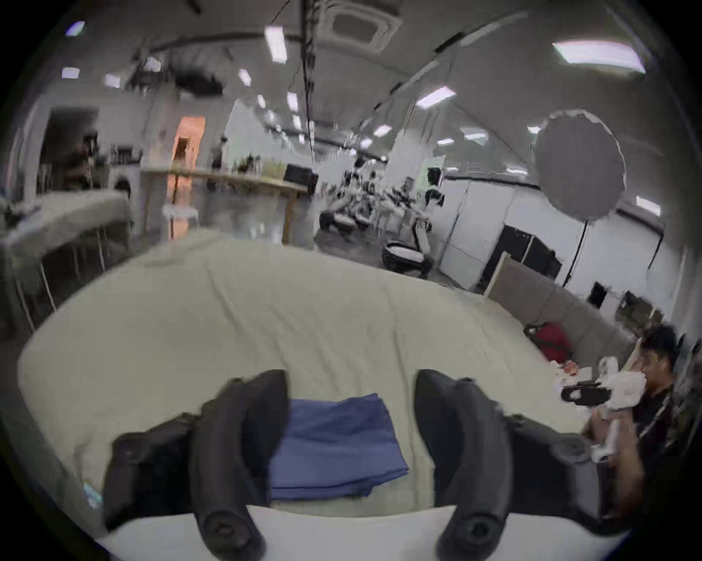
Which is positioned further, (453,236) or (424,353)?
(453,236)

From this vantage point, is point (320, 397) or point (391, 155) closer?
point (320, 397)

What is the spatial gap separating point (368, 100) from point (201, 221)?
7.377 m

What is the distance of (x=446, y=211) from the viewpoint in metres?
3.582

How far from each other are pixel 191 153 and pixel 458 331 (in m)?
7.802

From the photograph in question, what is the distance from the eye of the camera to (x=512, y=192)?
2179 millimetres

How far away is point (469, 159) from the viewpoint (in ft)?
23.140

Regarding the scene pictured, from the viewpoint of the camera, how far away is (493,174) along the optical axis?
690.0 centimetres

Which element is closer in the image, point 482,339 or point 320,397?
point 320,397

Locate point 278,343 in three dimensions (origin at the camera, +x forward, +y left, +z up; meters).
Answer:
(0.439, 0.164, -0.141)

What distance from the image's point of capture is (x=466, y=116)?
495.9cm

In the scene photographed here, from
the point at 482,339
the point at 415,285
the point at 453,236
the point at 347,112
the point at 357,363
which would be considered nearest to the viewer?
the point at 357,363

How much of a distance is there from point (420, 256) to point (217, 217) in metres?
3.475

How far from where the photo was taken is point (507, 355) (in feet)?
2.187

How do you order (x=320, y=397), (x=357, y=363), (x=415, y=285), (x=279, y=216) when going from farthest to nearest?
(x=279, y=216)
(x=415, y=285)
(x=357, y=363)
(x=320, y=397)

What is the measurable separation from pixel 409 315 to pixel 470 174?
32.737 feet

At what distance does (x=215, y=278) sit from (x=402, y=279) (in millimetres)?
925

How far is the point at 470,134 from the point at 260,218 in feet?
25.998

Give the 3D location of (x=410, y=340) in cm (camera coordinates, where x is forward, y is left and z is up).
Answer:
(60.7, -18.2, -18.2)

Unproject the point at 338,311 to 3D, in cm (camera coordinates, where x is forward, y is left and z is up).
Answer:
(63.9, 4.1, -9.5)

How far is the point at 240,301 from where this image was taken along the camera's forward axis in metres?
0.527

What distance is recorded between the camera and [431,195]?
2.343 m

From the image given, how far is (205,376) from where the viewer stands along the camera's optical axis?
29.1cm
